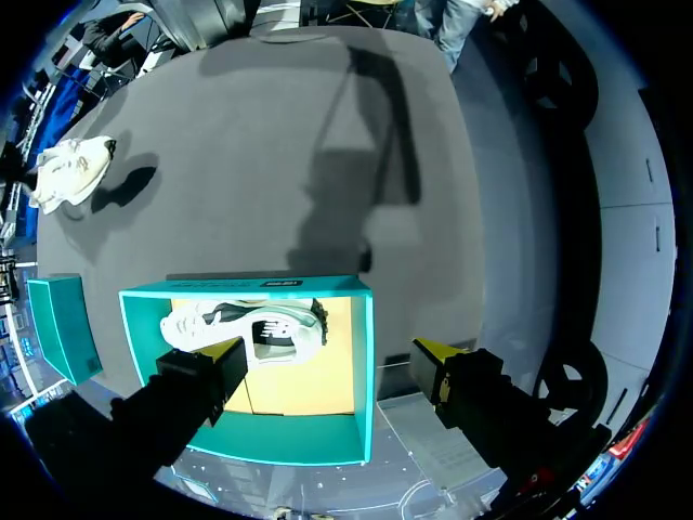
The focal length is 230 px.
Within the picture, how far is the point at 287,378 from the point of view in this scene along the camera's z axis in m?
0.381

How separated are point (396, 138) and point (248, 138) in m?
0.278

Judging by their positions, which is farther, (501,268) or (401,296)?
(501,268)

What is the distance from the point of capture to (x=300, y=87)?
1.182 ft

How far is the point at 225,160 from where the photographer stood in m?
0.360

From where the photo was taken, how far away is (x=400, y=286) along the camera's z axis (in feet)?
1.292

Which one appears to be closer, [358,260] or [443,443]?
[443,443]

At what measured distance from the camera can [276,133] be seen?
0.364 metres

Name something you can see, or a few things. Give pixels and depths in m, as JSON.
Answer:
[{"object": "shoe", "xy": [244, 326], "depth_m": 0.276}]

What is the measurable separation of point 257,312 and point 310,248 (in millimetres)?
143

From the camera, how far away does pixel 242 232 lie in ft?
1.212

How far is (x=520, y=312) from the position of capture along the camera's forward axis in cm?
111.8

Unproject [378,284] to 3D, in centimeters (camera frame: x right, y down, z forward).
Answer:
(6.8, 4.3, 39.1)

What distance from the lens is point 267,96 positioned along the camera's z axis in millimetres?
357

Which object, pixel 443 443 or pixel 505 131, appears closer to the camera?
pixel 443 443

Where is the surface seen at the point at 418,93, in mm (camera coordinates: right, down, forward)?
(171, -357, 378)

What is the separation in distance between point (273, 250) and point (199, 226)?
152 mm

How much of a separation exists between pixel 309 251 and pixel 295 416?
33.3 cm
